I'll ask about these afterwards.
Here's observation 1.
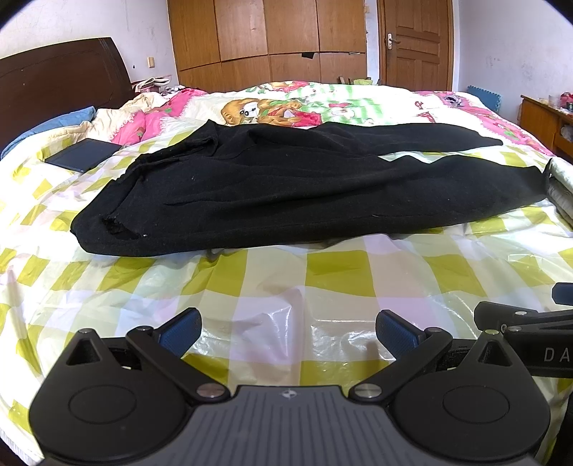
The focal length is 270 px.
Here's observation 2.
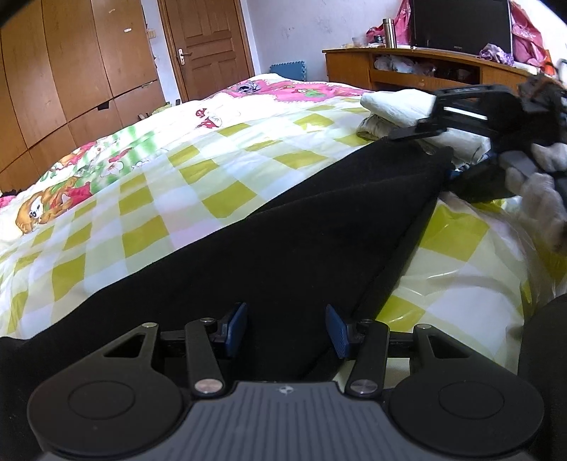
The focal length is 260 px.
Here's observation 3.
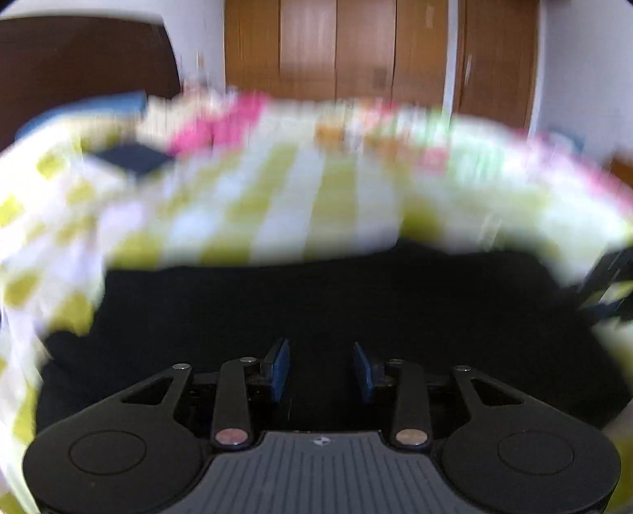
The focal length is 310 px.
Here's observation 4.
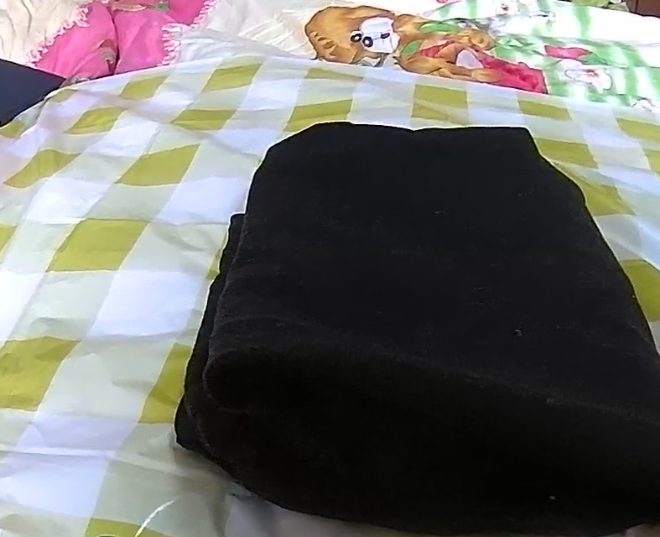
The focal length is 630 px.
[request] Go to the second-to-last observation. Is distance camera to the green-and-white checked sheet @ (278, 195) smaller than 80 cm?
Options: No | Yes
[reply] Yes
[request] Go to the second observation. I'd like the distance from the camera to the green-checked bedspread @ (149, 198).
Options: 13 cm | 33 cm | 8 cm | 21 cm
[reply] 33 cm
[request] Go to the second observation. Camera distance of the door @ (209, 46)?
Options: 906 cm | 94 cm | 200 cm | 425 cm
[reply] 200 cm
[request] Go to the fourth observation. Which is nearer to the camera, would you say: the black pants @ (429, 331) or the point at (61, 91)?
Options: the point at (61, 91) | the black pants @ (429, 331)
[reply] the black pants @ (429, 331)
